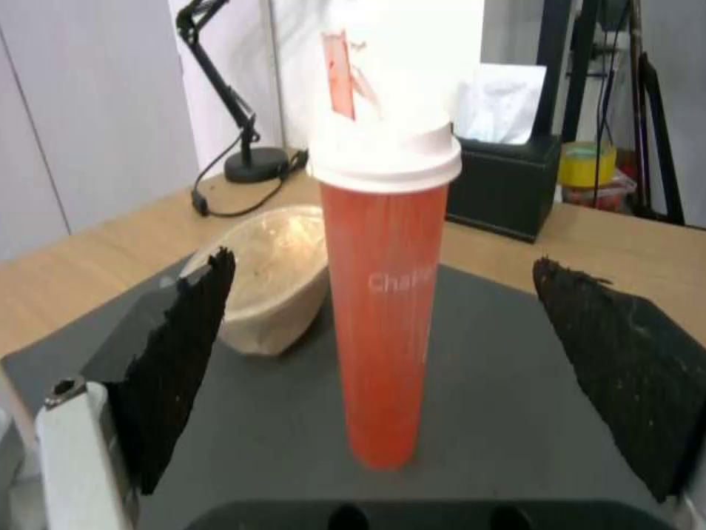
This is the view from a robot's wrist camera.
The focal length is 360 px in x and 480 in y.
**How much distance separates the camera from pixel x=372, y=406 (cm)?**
It's about 23.7 cm away.

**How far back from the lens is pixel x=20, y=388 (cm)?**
About 32.4 cm from the camera.

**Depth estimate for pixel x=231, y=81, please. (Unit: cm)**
99.0 cm.

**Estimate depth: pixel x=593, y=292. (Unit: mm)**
Around 93 mm.

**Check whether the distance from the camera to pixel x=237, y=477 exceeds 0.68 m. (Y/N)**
N

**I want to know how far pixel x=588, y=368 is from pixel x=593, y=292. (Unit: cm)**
roughly 1.5 cm

